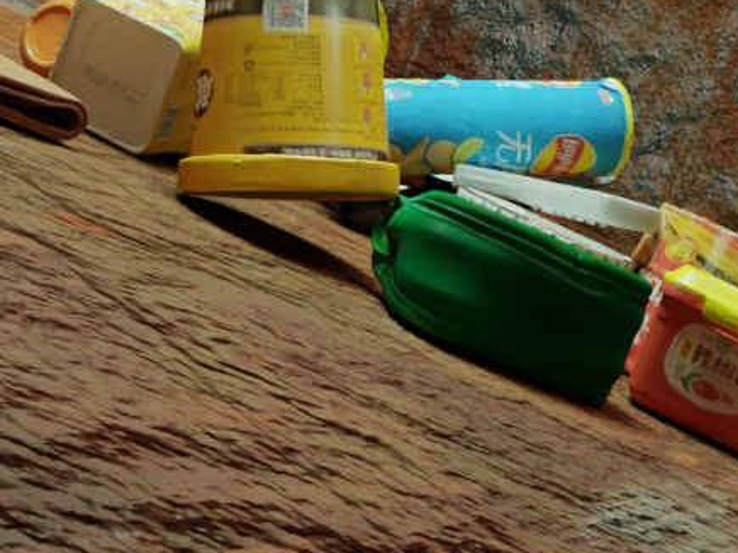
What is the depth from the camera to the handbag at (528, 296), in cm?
78.8
